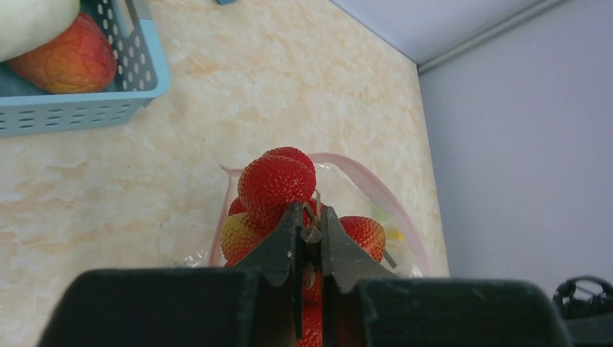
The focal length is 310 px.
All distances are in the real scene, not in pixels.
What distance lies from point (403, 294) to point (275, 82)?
43.5 cm

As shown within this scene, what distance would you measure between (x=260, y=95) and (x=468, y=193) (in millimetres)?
527

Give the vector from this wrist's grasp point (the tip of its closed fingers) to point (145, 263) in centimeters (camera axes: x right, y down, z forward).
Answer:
(-14.8, 6.1, 12.8)

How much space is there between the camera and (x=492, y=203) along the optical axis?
65.6cm

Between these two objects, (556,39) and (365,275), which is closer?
(365,275)

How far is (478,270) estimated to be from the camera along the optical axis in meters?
0.656

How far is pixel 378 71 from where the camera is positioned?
25.51 inches

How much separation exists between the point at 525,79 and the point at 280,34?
526mm

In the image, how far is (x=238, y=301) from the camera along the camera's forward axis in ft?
0.116

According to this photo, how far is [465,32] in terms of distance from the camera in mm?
726

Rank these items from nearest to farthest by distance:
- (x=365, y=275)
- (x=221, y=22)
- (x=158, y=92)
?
1. (x=365, y=275)
2. (x=158, y=92)
3. (x=221, y=22)

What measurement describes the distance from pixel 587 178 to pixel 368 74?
0.434 m

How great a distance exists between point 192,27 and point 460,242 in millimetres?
660

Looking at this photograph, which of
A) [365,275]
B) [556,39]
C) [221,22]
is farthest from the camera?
[556,39]

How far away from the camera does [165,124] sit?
12.59 inches

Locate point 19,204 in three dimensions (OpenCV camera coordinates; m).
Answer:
(-0.218, 0.023, 0.230)

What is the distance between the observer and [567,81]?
0.593 metres

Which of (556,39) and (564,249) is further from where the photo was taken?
(556,39)

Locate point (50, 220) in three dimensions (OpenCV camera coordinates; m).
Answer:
(-0.203, 0.036, 0.240)

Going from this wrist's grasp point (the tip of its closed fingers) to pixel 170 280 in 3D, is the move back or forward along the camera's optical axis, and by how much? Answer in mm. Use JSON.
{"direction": "back", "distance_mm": 116}

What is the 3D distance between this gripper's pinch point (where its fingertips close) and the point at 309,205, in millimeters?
5

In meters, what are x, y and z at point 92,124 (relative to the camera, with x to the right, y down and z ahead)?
(-0.187, -0.042, 0.264)

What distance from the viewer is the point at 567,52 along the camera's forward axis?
23.65 inches

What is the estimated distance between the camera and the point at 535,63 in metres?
0.639

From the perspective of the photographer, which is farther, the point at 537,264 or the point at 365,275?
the point at 537,264

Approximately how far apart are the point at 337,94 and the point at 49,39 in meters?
0.401

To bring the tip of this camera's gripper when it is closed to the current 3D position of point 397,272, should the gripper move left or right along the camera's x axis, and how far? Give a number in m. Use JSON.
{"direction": "right", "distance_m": 0.138}
